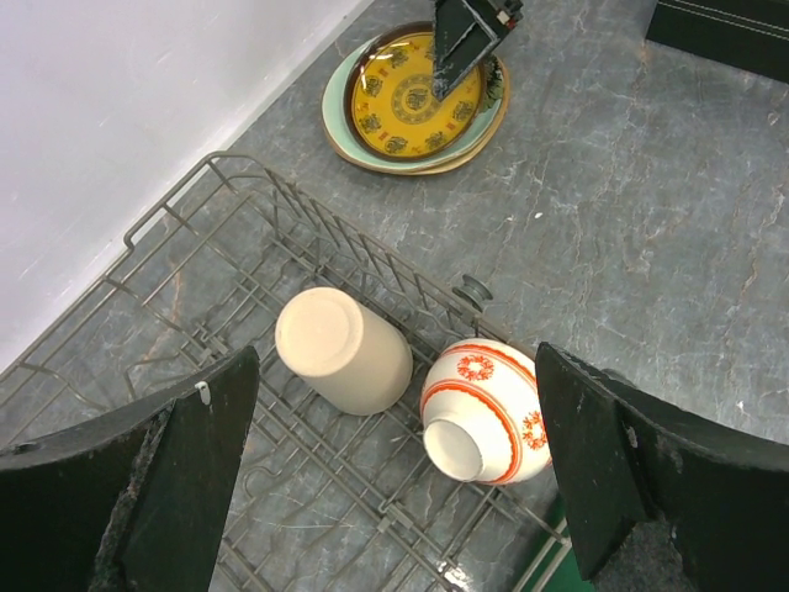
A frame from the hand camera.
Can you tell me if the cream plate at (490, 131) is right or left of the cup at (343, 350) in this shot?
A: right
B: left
A
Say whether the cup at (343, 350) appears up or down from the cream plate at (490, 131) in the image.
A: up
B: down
B
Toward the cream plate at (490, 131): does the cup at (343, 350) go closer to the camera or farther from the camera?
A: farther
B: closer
A
